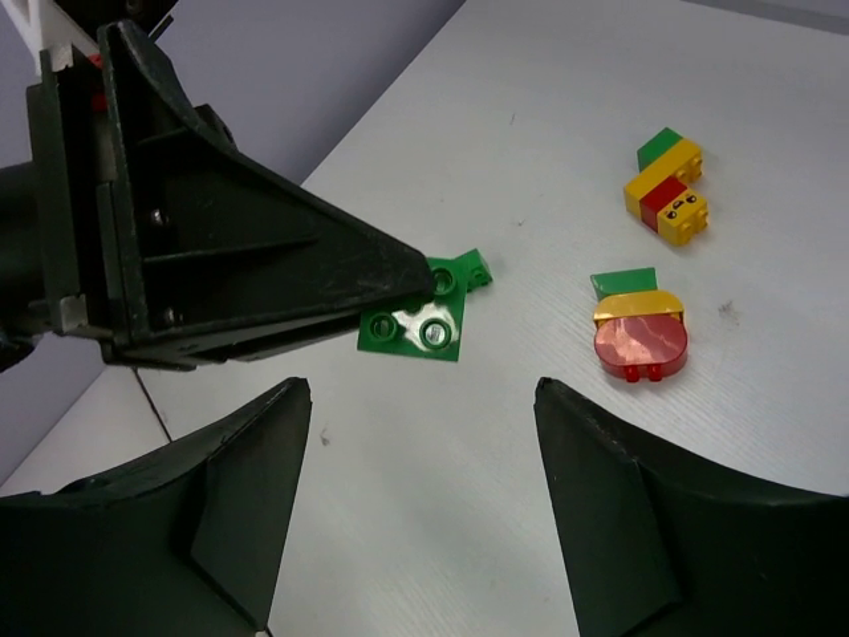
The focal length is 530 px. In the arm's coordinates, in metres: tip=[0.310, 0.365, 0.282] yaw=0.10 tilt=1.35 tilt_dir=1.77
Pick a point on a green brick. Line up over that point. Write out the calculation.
Green brick: pixel (422, 319)
Spot straight below the gripper: (581, 505)
Gap right in the picture ~ 0.001 m
Gap up in the picture ~ 0.022 m
Picture right, in the arm's axes = (cos(yaw), sin(yaw)) = (cos(0.10), sin(0.10)) = (0.995, 0.100)
Picture up, in the arm's axes = (-sin(yaw), cos(yaw)) = (-0.100, 0.995)
Move = gap right * picture right + gap up * picture up = 0.001 * (0.995, 0.100) + 0.022 * (-0.100, 0.995) = (-0.001, 0.022) m
New position = tip + move = (0.310, 0.365) + (-0.001, 0.022) = (0.309, 0.387) m
Length of the move = sqrt((-0.001)**2 + 0.022**2) = 0.022 m
Already lined up (within 0.02 m)? 0.022 >= 0.02, so no
